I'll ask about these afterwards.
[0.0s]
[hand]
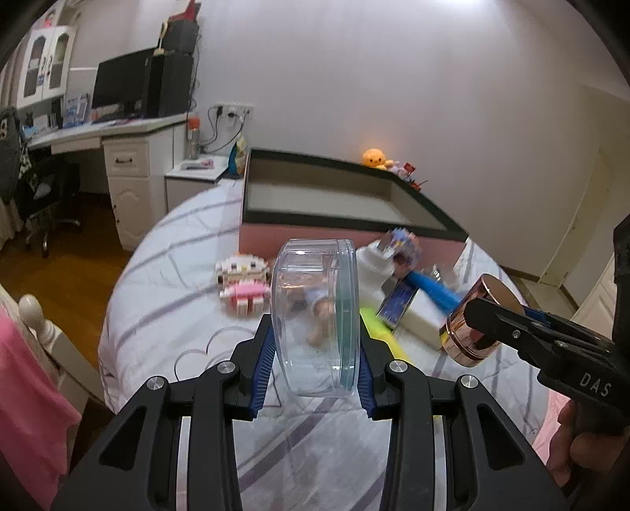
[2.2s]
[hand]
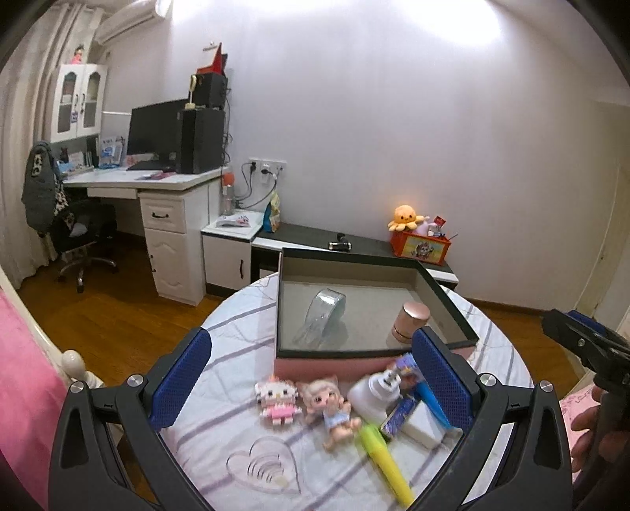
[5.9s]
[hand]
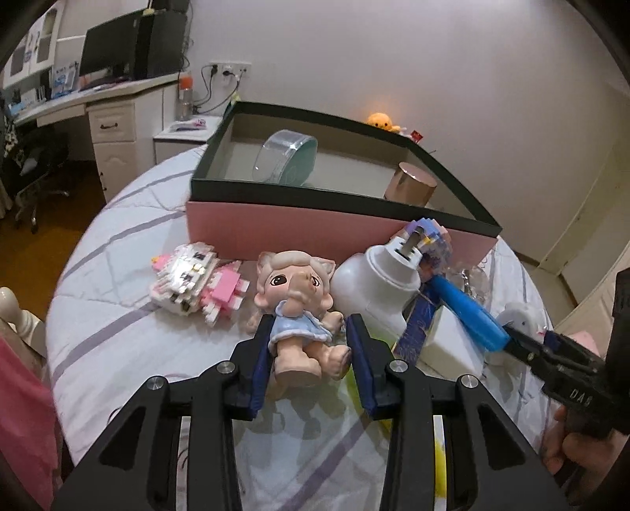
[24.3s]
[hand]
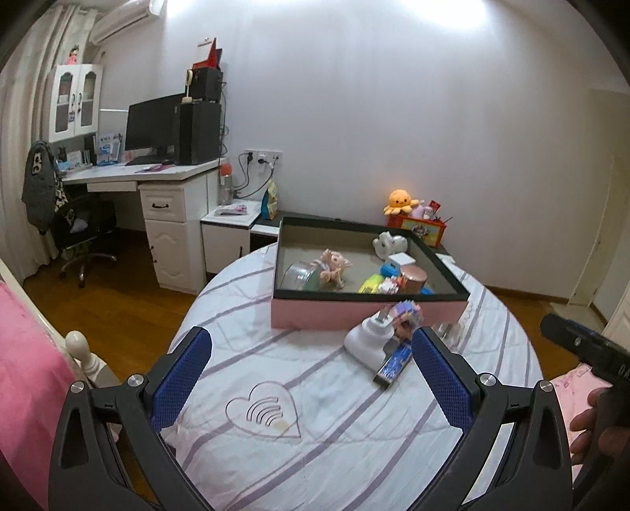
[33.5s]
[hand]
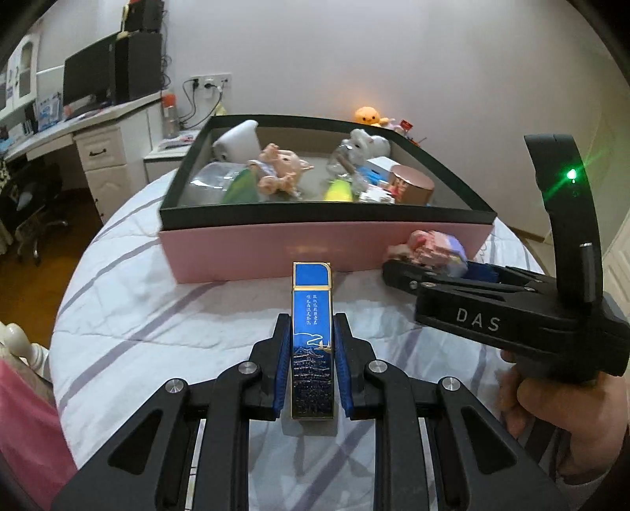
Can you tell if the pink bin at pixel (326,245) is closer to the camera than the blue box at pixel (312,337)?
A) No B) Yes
A)
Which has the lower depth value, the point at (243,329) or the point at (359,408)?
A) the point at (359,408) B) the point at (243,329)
A)
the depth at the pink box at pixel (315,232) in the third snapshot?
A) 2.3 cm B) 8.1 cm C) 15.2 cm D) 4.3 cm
C)
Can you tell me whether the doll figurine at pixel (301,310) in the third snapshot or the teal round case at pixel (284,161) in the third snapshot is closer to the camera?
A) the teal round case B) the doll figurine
B)
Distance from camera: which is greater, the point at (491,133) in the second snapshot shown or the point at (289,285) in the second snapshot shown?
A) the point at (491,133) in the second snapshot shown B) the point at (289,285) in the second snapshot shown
A)
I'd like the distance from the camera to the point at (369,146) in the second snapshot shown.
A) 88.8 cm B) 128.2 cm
B)
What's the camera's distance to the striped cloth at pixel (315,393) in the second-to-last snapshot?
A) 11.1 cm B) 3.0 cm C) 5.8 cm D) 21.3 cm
D)
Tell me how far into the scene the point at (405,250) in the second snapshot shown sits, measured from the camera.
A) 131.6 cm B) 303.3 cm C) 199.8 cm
A)
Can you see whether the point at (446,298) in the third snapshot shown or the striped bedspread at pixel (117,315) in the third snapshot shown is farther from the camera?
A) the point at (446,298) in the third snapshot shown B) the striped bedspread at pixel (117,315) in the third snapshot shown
A)
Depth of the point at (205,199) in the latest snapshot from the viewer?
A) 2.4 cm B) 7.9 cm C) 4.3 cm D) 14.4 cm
D)
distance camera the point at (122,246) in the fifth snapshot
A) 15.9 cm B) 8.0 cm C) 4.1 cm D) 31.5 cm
A)
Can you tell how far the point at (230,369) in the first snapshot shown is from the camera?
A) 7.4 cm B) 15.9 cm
A)
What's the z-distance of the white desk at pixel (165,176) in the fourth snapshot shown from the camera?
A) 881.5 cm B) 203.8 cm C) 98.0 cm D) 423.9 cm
C)
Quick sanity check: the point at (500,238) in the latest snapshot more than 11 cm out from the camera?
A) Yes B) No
A)
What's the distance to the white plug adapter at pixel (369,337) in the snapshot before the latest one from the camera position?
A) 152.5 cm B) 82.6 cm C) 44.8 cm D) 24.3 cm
D)
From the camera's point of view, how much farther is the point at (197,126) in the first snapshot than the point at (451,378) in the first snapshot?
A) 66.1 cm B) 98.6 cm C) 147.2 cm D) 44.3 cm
B)
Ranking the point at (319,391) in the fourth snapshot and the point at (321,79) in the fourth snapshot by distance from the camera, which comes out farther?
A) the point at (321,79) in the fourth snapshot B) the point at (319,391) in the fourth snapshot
A)
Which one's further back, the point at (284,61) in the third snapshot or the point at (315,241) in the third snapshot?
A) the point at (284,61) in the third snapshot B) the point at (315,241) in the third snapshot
A)
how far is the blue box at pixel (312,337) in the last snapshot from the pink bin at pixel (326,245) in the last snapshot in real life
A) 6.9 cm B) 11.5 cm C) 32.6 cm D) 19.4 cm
A)
